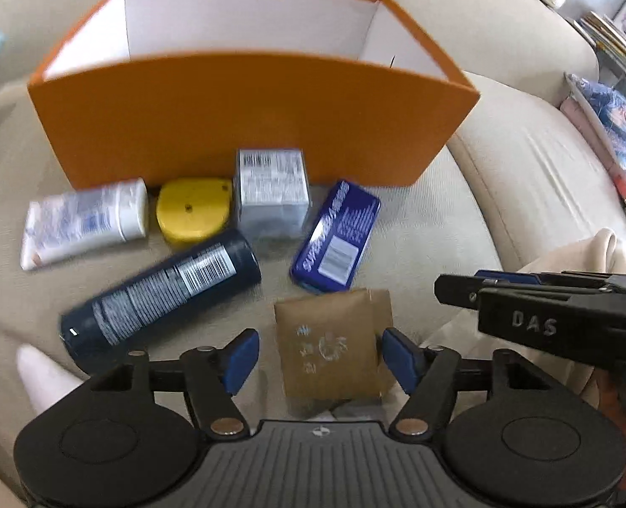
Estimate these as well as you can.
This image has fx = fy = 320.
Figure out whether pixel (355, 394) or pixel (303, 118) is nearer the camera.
Pixel (355, 394) is the nearer one.
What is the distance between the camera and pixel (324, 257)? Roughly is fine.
Close to 21 cm.
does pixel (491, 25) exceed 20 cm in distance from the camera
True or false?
true
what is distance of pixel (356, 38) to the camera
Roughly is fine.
Maybe 31 cm.
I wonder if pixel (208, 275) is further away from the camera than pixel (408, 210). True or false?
false
